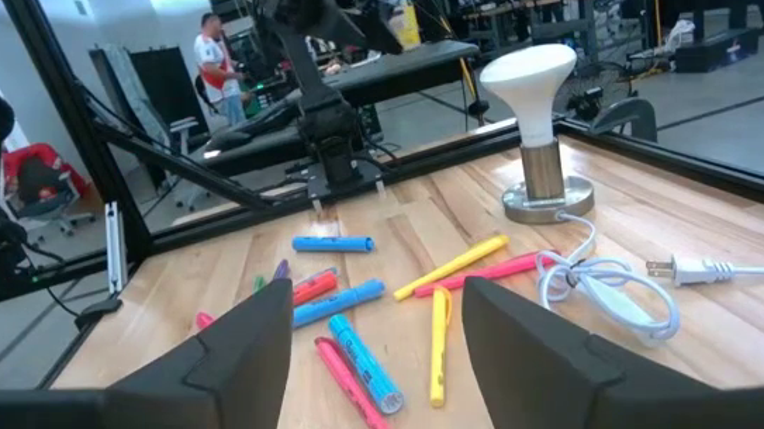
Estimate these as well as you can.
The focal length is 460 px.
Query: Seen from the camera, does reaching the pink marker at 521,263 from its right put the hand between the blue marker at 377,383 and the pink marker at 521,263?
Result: no
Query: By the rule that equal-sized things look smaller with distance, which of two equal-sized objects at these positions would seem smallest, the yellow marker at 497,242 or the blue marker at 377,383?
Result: the yellow marker
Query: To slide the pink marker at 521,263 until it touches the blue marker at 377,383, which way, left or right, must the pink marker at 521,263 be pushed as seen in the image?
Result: left
